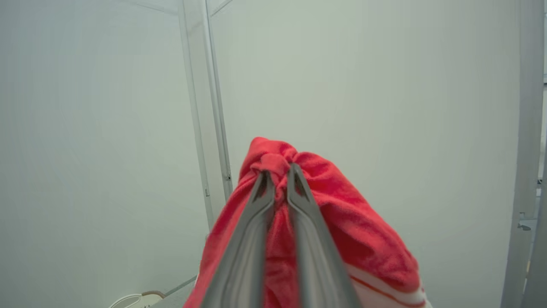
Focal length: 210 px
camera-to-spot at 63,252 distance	63.9 cm
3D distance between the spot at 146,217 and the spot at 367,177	81.5 cm
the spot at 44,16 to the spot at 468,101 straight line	113.1 cm
